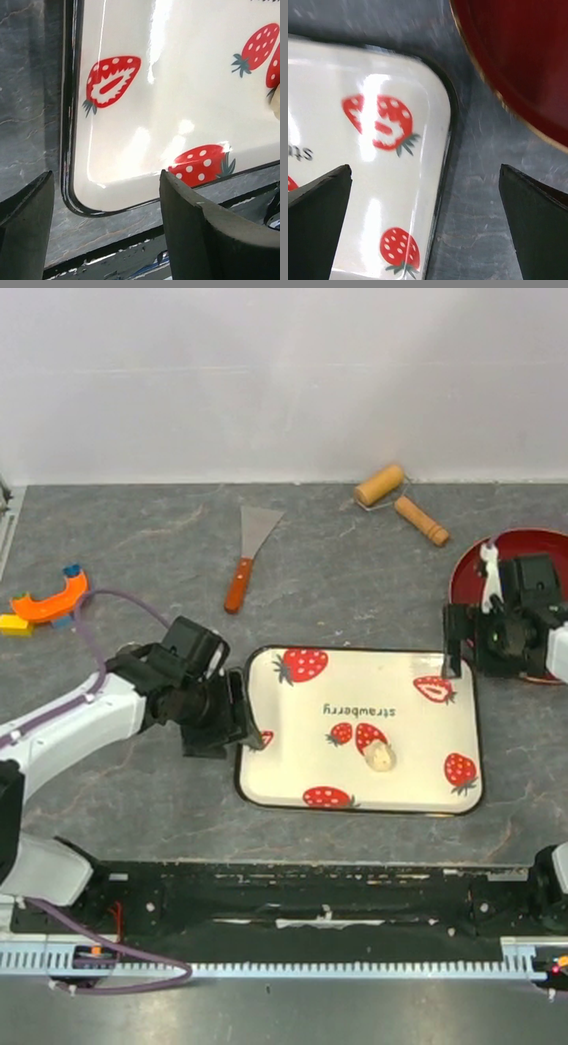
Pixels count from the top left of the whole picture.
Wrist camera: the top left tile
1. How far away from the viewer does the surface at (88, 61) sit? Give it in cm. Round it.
15 cm
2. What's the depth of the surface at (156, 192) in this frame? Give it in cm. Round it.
24 cm
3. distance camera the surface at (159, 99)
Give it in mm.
193 mm
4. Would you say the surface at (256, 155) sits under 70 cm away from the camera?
Yep
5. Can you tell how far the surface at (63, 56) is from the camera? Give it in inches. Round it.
5 in
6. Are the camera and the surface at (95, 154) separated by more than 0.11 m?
Yep
